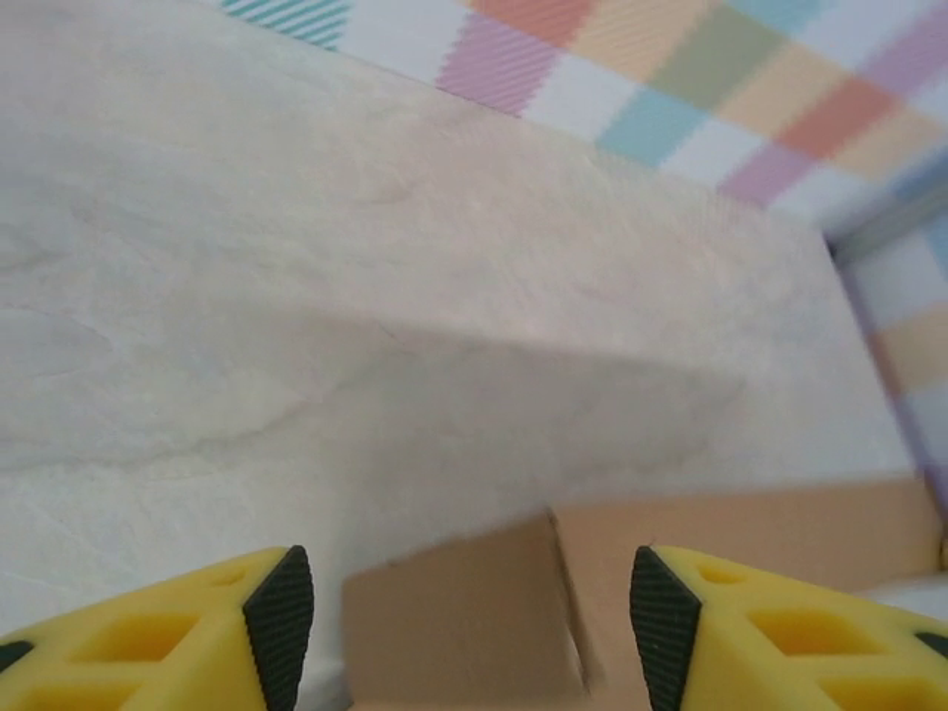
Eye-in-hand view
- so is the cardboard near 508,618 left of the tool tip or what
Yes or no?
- No.
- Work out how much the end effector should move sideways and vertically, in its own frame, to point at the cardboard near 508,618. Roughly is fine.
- Move 1 cm right and 8 cm down.
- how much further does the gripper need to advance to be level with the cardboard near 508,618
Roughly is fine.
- 6 cm or so.
